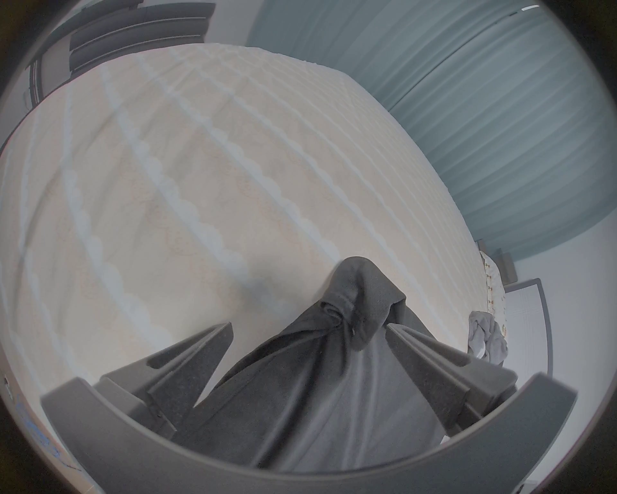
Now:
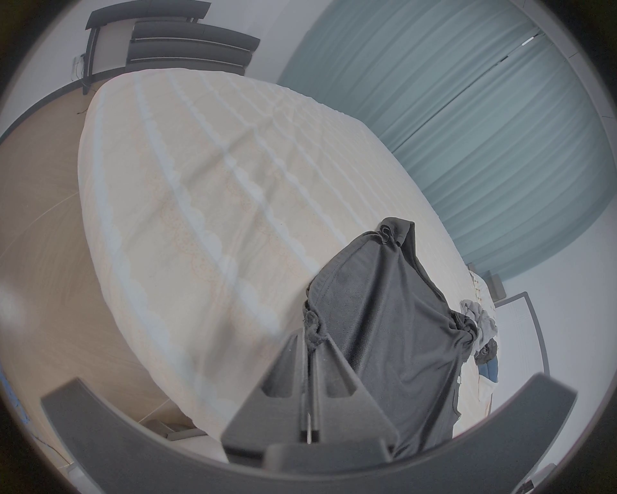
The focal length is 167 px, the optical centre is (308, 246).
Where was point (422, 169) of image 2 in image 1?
[425, 131]
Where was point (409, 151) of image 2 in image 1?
[409, 109]
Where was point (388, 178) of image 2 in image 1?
[375, 149]
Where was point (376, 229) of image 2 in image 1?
[315, 299]
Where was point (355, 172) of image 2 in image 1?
[292, 154]
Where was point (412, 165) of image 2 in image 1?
[413, 125]
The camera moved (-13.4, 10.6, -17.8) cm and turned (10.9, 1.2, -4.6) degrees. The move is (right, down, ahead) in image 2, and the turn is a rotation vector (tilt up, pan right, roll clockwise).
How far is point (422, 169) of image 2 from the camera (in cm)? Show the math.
Match in image 1: (425, 131)
Lens distortion: too large to triangulate
Depth by eye ≈ 117.3 cm
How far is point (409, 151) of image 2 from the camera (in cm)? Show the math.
Match in image 1: (409, 109)
Lens distortion: too large to triangulate
Depth by eye ≈ 116.4 cm
